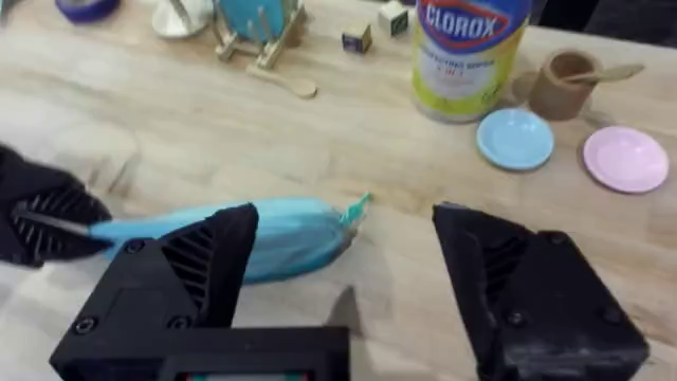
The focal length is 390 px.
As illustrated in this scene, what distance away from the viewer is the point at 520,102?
1.528 ft

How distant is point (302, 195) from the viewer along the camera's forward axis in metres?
0.44

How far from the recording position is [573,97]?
0.41m

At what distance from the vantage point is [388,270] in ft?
1.28

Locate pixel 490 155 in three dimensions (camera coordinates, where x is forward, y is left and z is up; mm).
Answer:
(423, -161, 32)

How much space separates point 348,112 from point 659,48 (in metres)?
0.39

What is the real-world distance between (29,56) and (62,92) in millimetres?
120

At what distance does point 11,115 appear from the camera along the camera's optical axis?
555 millimetres

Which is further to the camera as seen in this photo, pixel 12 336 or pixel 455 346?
pixel 12 336

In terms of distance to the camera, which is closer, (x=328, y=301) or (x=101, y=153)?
(x=328, y=301)

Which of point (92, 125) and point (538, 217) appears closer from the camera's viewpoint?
point (538, 217)

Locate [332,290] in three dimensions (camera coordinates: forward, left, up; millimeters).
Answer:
(388, 11, -106)

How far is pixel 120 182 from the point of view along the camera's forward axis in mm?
478

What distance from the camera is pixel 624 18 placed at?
166.3 cm

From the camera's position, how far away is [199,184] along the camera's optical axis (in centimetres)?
46.4

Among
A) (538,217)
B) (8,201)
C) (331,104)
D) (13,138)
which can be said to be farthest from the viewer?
(13,138)

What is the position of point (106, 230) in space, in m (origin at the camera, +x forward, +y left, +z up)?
(0.339, 0.208, -0.040)

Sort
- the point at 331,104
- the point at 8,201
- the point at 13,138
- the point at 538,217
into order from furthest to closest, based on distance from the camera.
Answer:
the point at 13,138 → the point at 331,104 → the point at 538,217 → the point at 8,201

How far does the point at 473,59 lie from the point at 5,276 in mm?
556

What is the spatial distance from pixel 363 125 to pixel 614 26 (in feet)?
5.70

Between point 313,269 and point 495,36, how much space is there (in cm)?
27.8

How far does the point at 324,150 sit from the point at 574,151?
0.28 m

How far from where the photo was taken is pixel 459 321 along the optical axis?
1.186 feet
